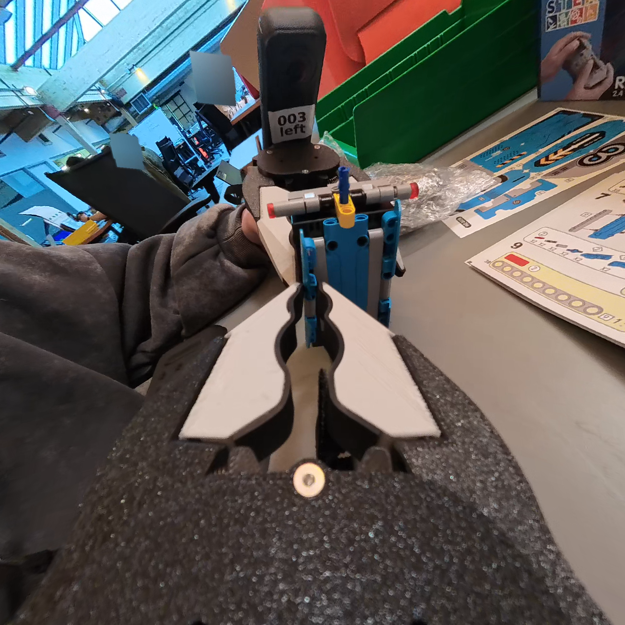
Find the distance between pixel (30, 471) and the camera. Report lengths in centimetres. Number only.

21.9

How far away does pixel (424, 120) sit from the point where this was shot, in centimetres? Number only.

32.8

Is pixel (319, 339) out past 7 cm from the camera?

Yes

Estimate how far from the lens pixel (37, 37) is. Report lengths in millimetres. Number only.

4075

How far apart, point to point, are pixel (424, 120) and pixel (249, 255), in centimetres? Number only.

27.6

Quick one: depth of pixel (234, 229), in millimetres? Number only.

303

